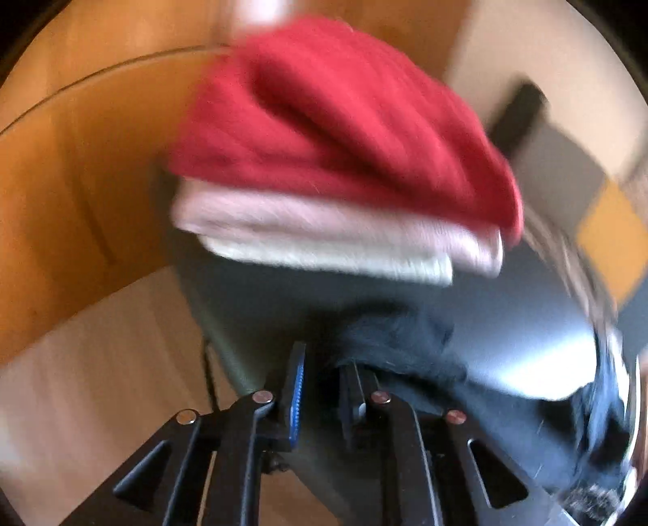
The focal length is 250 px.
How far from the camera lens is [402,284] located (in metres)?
0.230

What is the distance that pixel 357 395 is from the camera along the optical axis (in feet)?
0.259

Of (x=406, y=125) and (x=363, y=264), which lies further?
(x=363, y=264)

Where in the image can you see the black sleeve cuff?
(397, 344)

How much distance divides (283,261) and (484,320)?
219 millimetres

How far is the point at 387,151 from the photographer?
11.5cm

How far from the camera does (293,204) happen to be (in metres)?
0.141

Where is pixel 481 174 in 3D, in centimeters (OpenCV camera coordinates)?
(10.4, -6.8, 12.3)

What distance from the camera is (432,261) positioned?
19.6 centimetres

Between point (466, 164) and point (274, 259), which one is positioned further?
point (274, 259)

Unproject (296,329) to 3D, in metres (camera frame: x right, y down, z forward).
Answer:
(-0.017, 0.036, 0.185)

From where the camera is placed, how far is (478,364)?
0.192m

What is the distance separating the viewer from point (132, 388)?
0.388 metres

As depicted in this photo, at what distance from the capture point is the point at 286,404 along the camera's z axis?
0.242ft

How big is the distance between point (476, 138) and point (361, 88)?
8.6cm

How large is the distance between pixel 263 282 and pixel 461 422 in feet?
0.582

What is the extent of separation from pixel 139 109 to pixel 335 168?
547 mm

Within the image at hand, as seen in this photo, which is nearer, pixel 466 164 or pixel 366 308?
pixel 466 164
